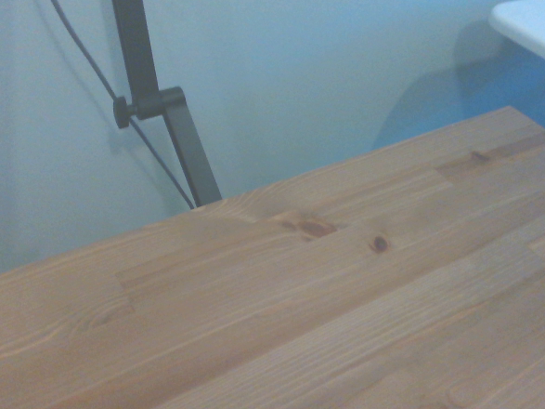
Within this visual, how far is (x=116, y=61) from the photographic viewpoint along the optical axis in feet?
2.34

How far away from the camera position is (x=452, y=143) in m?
0.65

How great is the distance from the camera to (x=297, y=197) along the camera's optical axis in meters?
0.56

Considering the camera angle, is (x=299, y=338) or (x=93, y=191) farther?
(x=93, y=191)

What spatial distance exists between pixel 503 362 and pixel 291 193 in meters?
0.24

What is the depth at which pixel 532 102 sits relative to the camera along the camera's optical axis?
134.8cm

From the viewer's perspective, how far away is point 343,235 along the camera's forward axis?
0.52 meters

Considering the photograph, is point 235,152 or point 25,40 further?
point 235,152

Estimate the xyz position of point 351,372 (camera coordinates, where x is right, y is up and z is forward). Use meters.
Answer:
(0.058, -0.124, 0.416)

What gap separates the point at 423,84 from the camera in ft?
3.54

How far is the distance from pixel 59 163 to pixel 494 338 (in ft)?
1.92

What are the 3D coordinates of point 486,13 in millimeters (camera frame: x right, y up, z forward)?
(391, 350, 1043)

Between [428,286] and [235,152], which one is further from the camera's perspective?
[235,152]

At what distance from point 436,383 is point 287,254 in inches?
6.39

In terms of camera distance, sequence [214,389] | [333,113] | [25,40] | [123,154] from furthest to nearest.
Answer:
[333,113] → [123,154] → [25,40] → [214,389]

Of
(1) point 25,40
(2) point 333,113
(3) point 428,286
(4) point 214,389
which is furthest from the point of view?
(2) point 333,113

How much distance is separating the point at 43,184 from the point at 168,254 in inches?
14.55

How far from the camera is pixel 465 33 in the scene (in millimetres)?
1050

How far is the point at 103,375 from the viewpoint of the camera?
39.8 centimetres

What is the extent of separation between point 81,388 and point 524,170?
49.8 cm

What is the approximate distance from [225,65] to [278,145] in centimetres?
20.9

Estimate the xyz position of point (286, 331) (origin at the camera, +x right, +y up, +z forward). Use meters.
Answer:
(0.011, -0.099, 0.438)

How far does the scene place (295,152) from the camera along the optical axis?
3.330ft
